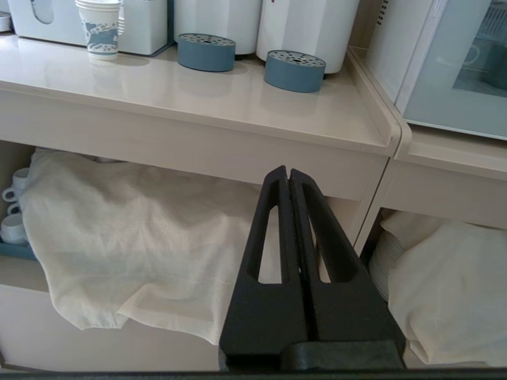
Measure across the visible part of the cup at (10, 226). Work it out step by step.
Physical span ≈ 7.4 cm
Edges: (8, 215), (15, 244)
Span in pixels = √((15 − 8)² + (244 − 215)²) = 30 px
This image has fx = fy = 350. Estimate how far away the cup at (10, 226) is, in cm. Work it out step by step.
Depth = focal length × physical span / span in pixels = 350 × 7.4 / 30 = 86.3 cm
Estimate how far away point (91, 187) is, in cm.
82.2
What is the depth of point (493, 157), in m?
0.542
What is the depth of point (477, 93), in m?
0.550
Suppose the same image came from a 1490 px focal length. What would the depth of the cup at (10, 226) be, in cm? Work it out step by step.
Depth = focal length × physical span / span in pixels = 1490 × 7.4 / 30 = 367.5 cm
